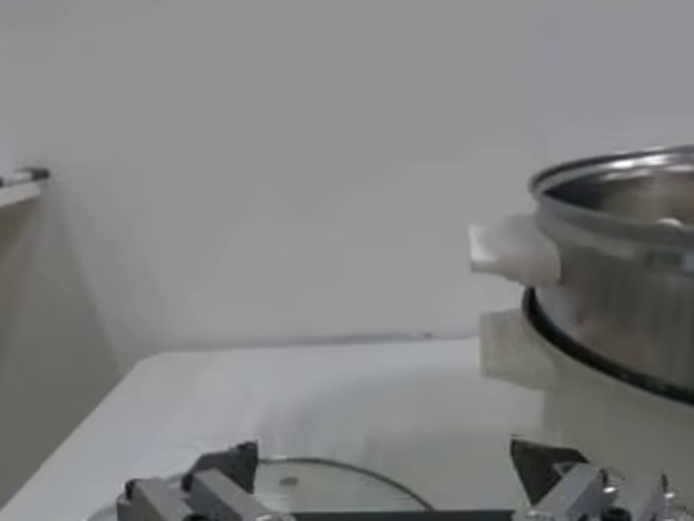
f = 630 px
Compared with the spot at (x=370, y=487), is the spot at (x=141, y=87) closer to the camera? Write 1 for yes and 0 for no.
0
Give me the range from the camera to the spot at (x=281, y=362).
68.2 cm
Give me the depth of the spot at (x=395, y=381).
61.9 cm
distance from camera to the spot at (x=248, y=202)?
69.7 cm
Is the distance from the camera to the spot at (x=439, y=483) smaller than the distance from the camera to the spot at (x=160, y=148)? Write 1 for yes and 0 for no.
1
